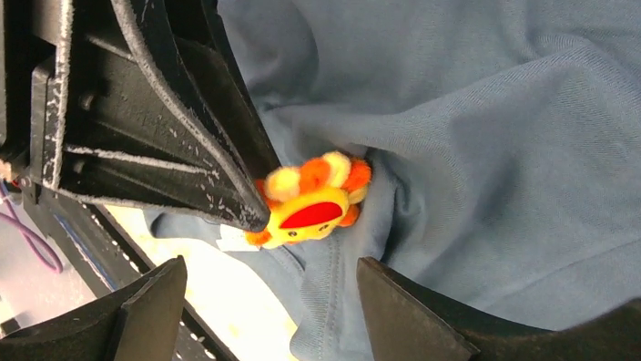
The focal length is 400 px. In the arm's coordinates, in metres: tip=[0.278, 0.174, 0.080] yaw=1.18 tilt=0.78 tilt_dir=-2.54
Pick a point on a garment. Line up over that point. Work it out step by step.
Garment: at (442, 57)
Where the gripper would land: (322, 225)
Offset right in the image ≈ 0.032 m
Offset up in the image ≈ 0.070 m
Image right, in the arm's axes = (cos(yaw), sin(yaw)) = (cos(1.18), sin(1.18)) = (0.381, 0.925)
Image up, in the arm's axes = (-sin(yaw), cos(yaw)) = (-0.925, 0.381)
Move = offset right × image right + offset up × image up = 0.032 × (0.381, 0.925) + 0.070 × (-0.925, 0.381) = (-0.053, 0.056) m
Goal = tip + move = (0.278, 0.174) + (-0.053, 0.056) = (0.225, 0.230) m
Length of the move = √((-0.053)² + 0.056²) = 0.077 m
Lined up before the move (within 0.02 m)? 0.077 ≥ 0.02, so no
